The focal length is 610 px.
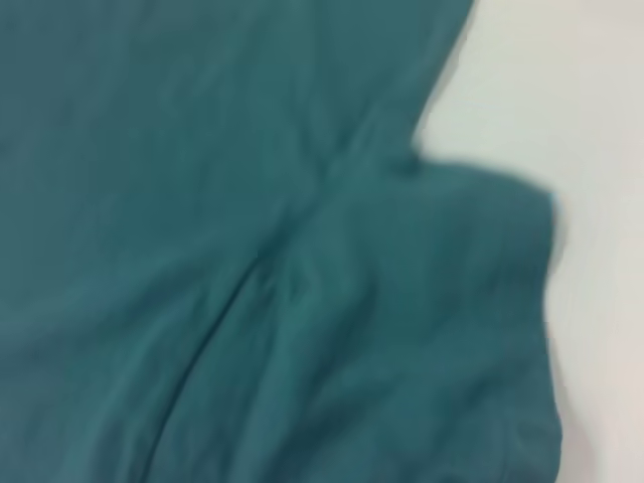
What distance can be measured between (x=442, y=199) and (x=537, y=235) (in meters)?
0.04

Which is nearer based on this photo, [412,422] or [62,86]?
[412,422]

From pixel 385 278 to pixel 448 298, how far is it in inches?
1.07

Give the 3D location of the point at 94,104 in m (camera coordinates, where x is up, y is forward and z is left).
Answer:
(0.065, 0.286, 0.109)

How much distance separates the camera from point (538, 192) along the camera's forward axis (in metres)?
0.28

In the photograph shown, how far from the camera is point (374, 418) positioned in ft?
0.76

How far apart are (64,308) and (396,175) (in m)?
0.15

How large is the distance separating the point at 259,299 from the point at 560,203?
14.4 cm

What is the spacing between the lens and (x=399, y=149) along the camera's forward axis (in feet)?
0.94

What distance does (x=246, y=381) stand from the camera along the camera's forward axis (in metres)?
0.23

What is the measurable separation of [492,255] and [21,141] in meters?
0.21

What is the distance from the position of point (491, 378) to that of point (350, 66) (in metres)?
0.17

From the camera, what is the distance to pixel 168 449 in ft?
0.72

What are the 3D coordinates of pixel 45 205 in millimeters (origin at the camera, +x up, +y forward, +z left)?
(16, 262, 120)

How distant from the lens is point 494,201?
27.4 centimetres

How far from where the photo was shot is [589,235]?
0.27m

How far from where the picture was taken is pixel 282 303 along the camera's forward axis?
24.9 cm

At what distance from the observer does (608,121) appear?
0.991 ft

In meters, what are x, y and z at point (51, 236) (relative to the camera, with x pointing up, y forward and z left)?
(0.003, 0.256, 0.115)
